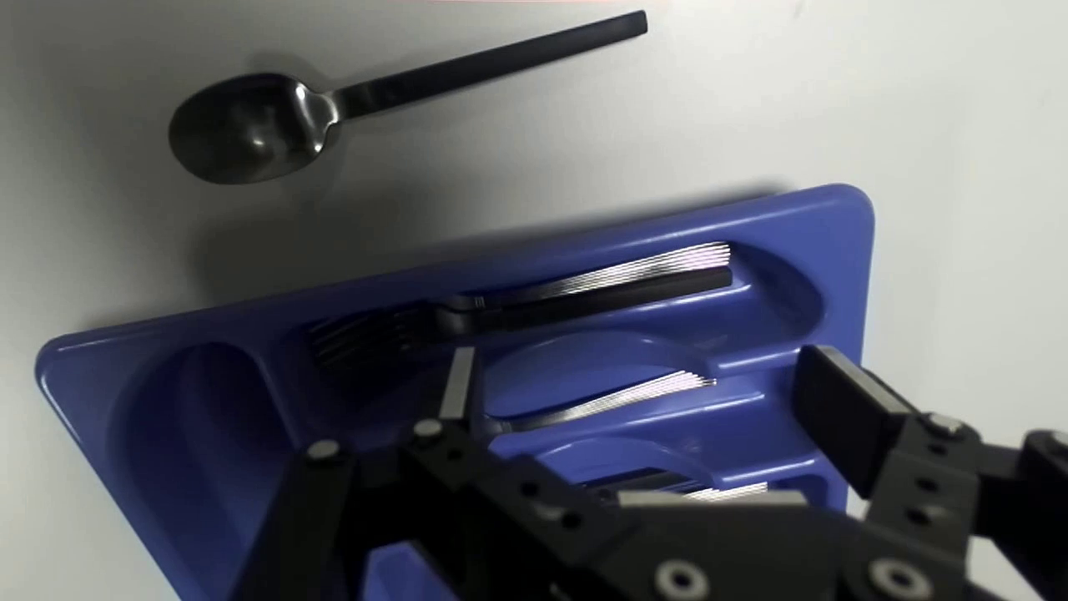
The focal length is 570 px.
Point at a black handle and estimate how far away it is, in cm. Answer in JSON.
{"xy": [431, 80], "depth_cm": 23.1}
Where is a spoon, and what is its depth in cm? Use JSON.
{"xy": [250, 126], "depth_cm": 22.2}
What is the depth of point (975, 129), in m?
0.27
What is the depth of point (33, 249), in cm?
25.4
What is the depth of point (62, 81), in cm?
22.7
